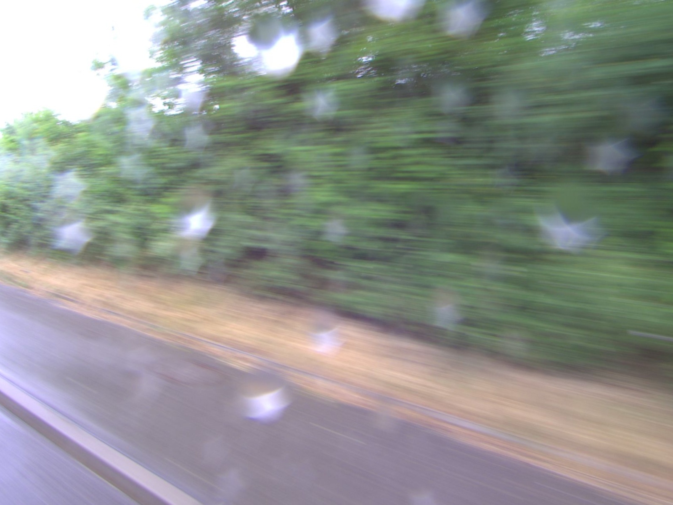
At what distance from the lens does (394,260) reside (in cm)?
536

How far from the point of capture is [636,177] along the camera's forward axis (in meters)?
4.38

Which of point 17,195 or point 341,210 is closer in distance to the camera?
point 341,210

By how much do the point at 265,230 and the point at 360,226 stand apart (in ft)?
5.69

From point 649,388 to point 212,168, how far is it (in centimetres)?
668

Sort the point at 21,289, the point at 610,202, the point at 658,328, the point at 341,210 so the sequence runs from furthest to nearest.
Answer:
the point at 21,289 > the point at 341,210 > the point at 610,202 > the point at 658,328

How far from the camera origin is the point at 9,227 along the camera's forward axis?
454 inches

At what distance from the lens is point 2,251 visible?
1147cm

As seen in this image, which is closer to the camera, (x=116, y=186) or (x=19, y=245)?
(x=116, y=186)

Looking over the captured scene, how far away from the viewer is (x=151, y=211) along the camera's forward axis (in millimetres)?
7557

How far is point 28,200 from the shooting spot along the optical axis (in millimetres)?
9887

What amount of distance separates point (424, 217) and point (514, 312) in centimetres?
182

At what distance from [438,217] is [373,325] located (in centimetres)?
165

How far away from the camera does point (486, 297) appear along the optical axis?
14.8 ft

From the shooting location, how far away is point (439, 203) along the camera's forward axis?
5739 millimetres

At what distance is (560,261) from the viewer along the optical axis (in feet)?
14.3

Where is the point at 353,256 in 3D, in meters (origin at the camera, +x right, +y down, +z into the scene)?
(0.23, 0.06, 5.65)

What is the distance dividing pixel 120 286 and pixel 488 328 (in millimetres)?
6470

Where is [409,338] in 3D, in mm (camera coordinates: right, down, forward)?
(881, 998, 5010)

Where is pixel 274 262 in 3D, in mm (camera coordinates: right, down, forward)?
(-915, 149, 6072)

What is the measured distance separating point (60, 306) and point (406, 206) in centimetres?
625

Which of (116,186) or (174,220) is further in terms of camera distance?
(116,186)

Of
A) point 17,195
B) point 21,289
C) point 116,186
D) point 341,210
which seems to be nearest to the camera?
point 341,210
